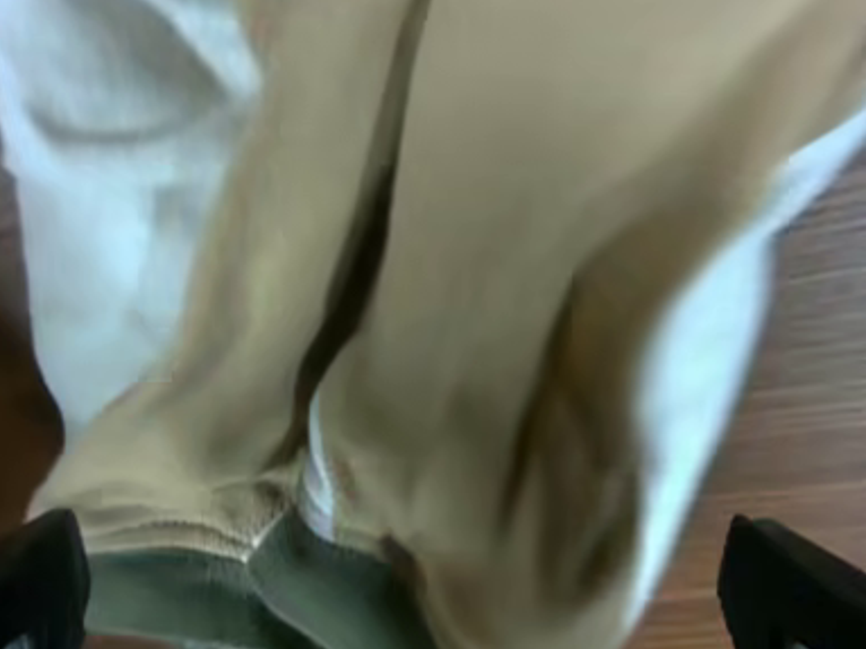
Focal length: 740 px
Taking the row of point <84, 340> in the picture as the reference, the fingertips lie below it.
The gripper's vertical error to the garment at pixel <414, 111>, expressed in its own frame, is 2 in up.
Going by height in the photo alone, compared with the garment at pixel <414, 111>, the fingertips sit lower.
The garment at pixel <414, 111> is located 3 in from the end effector's fingertips.
